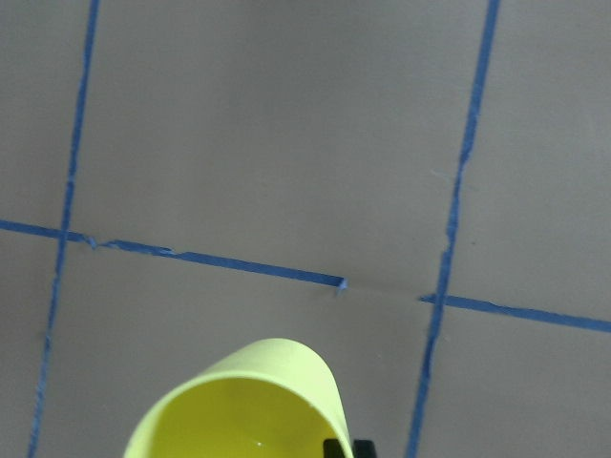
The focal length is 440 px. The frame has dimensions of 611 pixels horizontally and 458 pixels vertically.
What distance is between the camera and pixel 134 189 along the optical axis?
1.517 feet

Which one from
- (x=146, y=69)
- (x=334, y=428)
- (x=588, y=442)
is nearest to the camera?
(x=334, y=428)

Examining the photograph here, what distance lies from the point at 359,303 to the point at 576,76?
0.946 ft

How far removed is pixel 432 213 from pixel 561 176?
0.390 feet

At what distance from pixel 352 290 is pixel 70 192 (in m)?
0.317

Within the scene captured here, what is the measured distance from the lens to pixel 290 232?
1.438 feet

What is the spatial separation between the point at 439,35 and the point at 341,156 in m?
0.145

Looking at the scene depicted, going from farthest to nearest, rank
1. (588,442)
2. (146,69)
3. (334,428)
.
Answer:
(146,69), (588,442), (334,428)

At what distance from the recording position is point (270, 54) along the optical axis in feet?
1.448

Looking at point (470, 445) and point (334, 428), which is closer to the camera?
point (334, 428)

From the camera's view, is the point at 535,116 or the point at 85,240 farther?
the point at 85,240

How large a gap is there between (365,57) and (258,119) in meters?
0.120

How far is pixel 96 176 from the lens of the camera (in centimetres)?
46.8

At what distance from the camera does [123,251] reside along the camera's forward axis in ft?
1.521

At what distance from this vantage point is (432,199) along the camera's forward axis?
419mm

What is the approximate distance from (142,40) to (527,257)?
44.0 centimetres

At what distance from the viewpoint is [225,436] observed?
199mm

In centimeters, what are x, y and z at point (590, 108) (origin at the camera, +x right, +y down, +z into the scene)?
(25.7, -10.8, 39.9)

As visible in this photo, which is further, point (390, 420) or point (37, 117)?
point (37, 117)

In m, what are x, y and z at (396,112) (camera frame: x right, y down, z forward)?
(0.086, -0.111, 0.423)

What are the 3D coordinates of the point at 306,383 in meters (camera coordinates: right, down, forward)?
(0.000, 0.069, 0.196)

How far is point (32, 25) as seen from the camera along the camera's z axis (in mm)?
479

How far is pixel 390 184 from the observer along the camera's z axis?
424 millimetres
